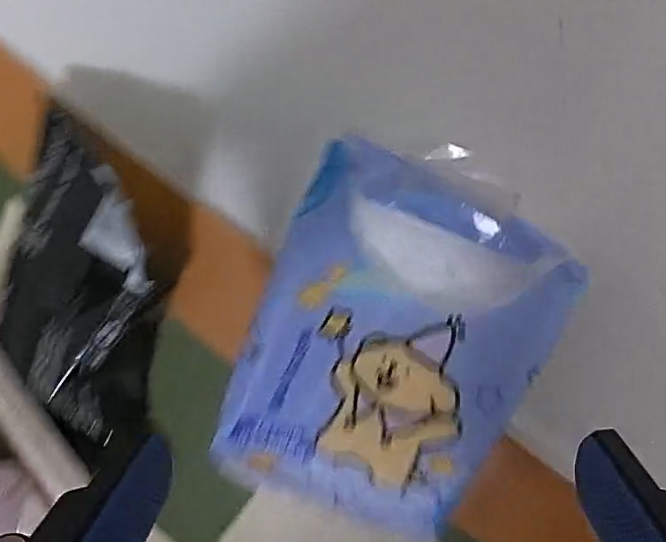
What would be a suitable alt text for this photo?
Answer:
A slightly blurry wrist-camera view of a colourful packet with a cartoon character on it, tilted between two dark gripper tips.
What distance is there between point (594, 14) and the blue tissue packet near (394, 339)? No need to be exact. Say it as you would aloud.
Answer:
fourteen centimetres
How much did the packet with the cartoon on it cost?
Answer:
I can't tell its price from the photo.
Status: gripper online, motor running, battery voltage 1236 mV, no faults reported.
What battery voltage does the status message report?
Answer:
The reported battery voltage is 1236 mV.
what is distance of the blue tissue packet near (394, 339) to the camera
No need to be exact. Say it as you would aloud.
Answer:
seventeen centimetres
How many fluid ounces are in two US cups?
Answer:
16 fluid ounces
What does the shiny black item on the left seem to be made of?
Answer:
It seems to be made of thin, crinkly plastic.
